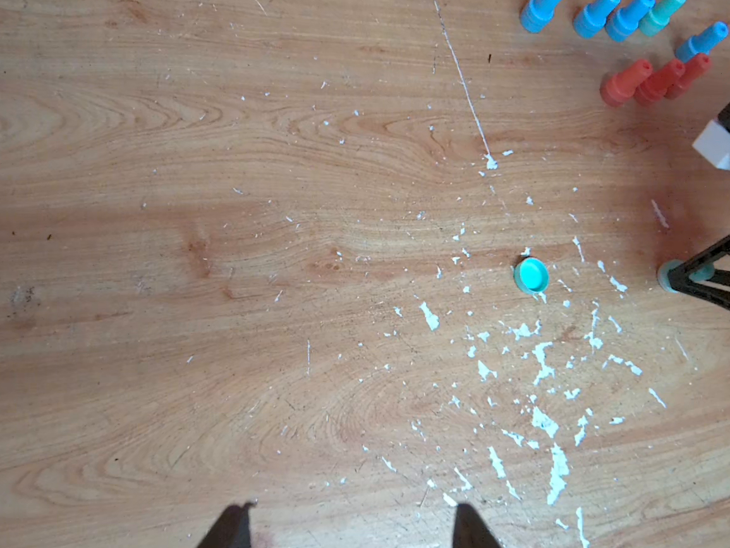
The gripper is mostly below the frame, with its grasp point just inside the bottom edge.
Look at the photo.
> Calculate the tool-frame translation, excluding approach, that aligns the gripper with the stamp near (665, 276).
right 27.7 cm, down 7.2 cm
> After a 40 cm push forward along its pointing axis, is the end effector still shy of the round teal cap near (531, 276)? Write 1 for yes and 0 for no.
0
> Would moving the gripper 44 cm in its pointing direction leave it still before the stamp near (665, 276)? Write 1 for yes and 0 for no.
0
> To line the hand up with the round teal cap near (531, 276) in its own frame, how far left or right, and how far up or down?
right 14.8 cm, down 5.9 cm
